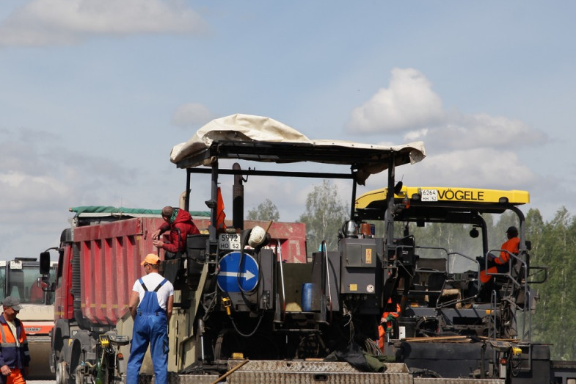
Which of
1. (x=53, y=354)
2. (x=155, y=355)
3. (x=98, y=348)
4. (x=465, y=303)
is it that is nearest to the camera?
(x=155, y=355)

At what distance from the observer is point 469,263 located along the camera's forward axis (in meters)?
16.1

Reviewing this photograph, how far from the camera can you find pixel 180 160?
437 inches

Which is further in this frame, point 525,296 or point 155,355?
point 525,296

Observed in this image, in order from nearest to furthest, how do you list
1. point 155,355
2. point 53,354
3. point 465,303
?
1. point 155,355
2. point 465,303
3. point 53,354

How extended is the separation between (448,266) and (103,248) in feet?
17.6

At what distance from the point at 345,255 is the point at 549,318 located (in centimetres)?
4364

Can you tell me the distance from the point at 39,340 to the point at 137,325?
1108 cm

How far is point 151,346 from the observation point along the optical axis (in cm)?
991

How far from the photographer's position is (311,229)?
198 ft

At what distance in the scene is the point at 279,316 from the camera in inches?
412

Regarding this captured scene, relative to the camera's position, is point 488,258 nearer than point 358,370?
No

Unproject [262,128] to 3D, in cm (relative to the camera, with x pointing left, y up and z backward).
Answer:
(26, 65, -1043)

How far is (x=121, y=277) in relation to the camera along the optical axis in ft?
49.4

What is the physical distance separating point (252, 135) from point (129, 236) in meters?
5.01

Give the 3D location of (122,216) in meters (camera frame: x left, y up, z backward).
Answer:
(3.10, -0.47, -19.22)

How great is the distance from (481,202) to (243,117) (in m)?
5.36

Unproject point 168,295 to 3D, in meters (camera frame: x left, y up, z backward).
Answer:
(1.19, -1.03, -10.16)

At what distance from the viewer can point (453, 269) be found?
51.7ft

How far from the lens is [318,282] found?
34.7 feet

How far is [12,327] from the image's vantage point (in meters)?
11.1

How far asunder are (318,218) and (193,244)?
1990 inches

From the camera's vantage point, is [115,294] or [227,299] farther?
[115,294]
